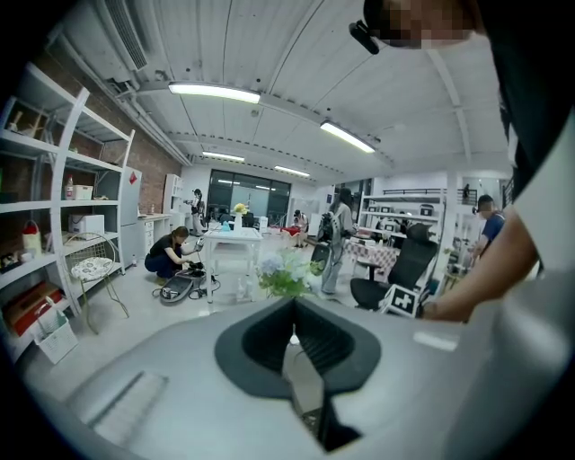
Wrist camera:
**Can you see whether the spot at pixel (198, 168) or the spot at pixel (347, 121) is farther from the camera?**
spot at pixel (198, 168)

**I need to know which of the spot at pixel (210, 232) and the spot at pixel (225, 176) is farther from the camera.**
spot at pixel (225, 176)

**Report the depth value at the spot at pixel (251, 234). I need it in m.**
1.59

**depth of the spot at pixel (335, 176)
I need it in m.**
4.52

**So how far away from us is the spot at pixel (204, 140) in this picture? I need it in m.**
2.87

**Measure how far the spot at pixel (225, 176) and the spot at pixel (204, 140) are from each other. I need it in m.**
1.64

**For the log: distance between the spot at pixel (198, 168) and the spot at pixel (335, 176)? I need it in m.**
4.93

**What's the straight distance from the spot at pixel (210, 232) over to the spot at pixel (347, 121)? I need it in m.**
2.83

